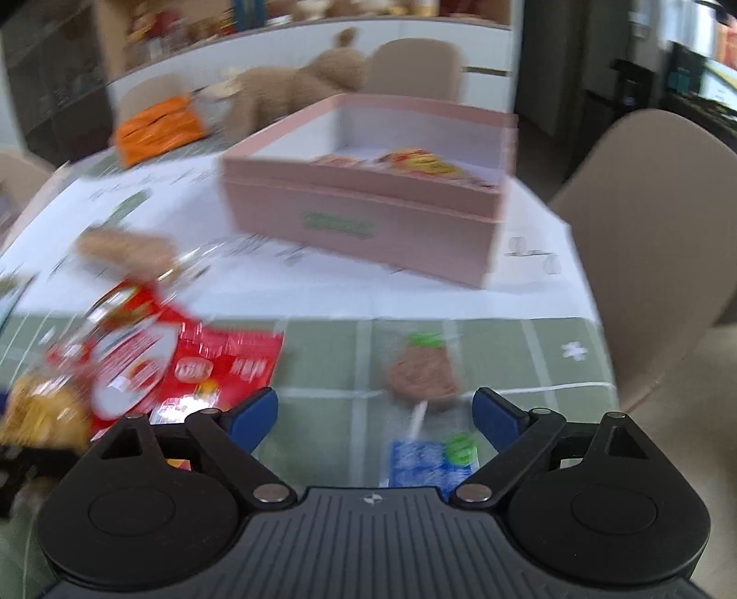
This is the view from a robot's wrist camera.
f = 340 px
Guess how far the point at x=91, y=171 is from the lens. In mm, please. A rough figure will do. Tell me briefly.
About 430 mm from the camera.
Depth-wise, how much farther is the point at x=493, y=97 than the point at x=301, y=150 in mm? A rough figure will do. Tell me briefly.
I'd say 774 mm.
Looking at this photo, what's the depth of the point at x=611, y=273 in mm? A rough figure will do. Tell me briefly.
Somewhere near 518 mm.
What's the distance from my viewpoint to the point at x=626, y=322 in mm? A rough figure will do. Tell me briefly.
Looks like 482 mm.
What's the z-distance of the point at x=230, y=93 from the camera in mm? A rough figure will do. Tell me briefly.
Looks like 389 mm.
Depth reading at the point at x=312, y=102 in mm? A rough figure will do. Tell me briefly.
The depth is 414 mm.
